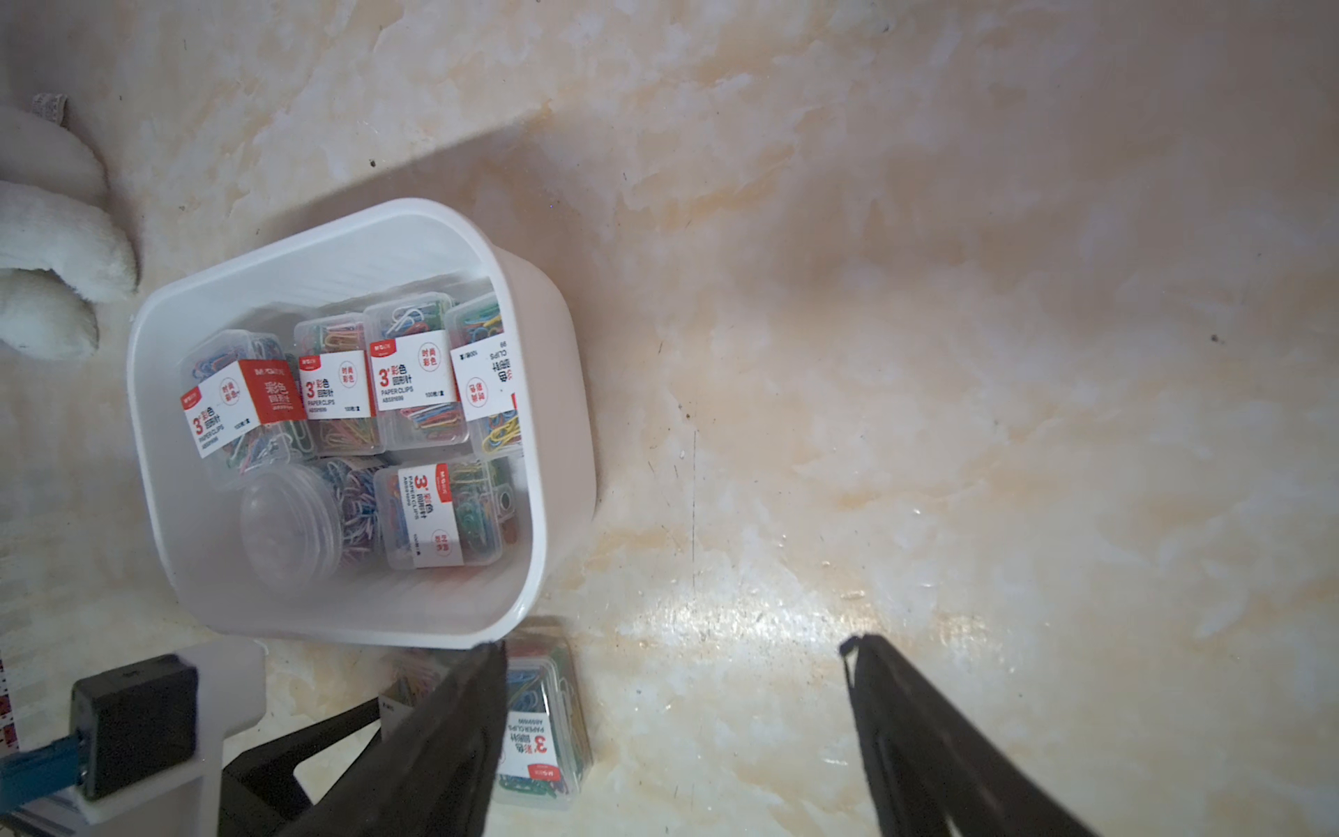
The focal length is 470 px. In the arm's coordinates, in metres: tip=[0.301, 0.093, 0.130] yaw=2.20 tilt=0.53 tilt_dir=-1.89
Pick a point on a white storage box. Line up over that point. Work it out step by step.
White storage box: at (406, 242)
Where the gripper would land: (764, 523)
Error right in the image: about -0.145 m
Error up in the image: about 0.113 m
Image right, in the arm's axes = (cos(yaw), sin(yaw)) = (cos(2.20), sin(2.20)) = (-0.589, 0.808)
Image up, in the arm's axes = (-sin(yaw), cos(yaw)) = (-0.808, -0.589)
Move = error right * image right + error up * image up = -0.145 * (-0.589, 0.808) + 0.113 * (-0.808, -0.589) = (-0.006, -0.184) m
Goal = tip + move = (0.301, 0.093) + (-0.006, -0.184) = (0.295, -0.091) m
Distance to move = sqrt((-0.006)^2 + (-0.184)^2) = 0.184 m
Lined up before moving (within 0.02 m)? 0.184 >= 0.02, so no
